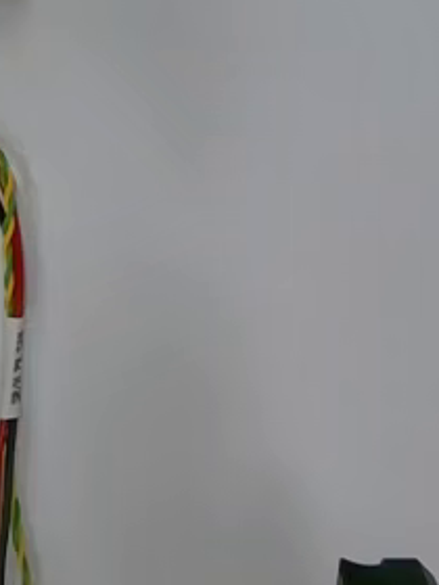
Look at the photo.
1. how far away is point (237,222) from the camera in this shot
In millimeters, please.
Roughly 164 mm.
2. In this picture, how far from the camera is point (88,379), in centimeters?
It's roughly 17.8 cm from the lens.
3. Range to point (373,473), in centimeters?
Depth: 18.3 cm.
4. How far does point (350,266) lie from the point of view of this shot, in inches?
It's roughly 6.5 in from the lens.
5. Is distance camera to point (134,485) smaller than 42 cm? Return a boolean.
true
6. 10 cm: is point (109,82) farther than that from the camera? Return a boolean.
true
